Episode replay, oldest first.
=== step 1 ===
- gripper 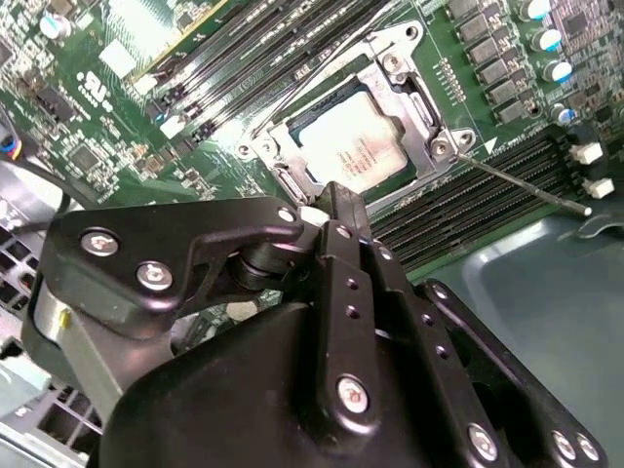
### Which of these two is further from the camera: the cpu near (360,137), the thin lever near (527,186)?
The cpu

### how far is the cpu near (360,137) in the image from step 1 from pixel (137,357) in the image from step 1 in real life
14.3 centimetres

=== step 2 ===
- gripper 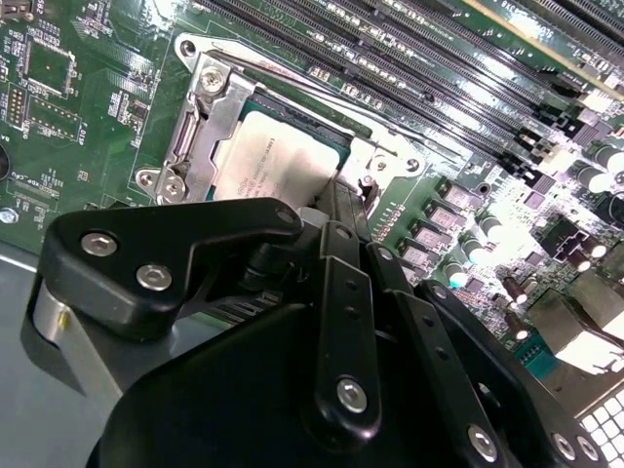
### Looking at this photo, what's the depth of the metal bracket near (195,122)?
14.5 centimetres

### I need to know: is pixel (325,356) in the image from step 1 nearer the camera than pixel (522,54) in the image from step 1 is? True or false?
True

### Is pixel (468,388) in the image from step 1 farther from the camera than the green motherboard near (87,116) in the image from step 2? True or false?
False

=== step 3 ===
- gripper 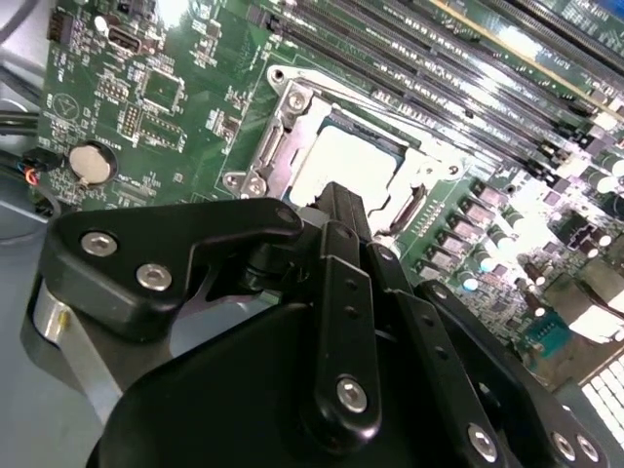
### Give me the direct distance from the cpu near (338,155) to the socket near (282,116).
3.1 centimetres

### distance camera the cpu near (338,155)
18.0 centimetres

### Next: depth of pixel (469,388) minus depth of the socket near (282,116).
-9.7 centimetres

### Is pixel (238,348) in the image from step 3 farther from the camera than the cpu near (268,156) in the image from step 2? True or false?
False

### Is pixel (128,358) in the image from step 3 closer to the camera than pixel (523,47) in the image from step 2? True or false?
True

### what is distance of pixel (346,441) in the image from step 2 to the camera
6.1 centimetres

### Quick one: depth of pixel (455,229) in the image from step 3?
19.9 centimetres

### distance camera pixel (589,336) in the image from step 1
15.1 centimetres

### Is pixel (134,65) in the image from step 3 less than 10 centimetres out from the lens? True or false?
False

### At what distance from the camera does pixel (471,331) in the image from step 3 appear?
11.0 centimetres

